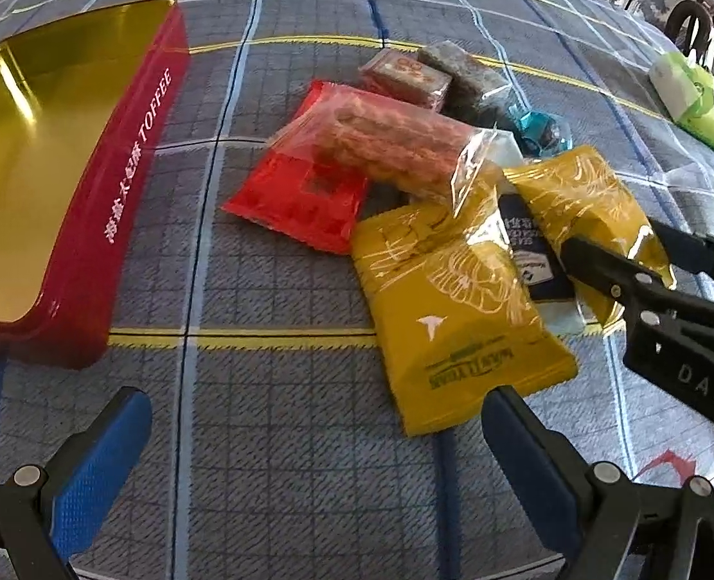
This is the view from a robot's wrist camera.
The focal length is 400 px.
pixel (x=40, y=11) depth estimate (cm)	27.6
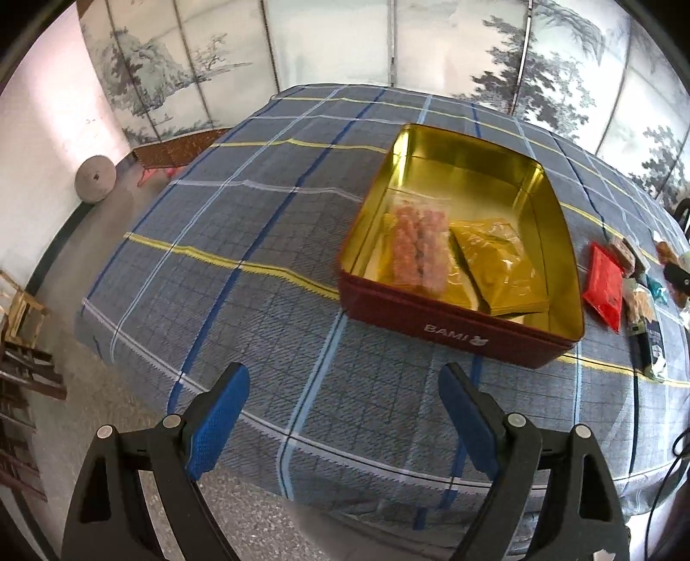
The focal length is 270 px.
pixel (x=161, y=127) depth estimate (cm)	115.5
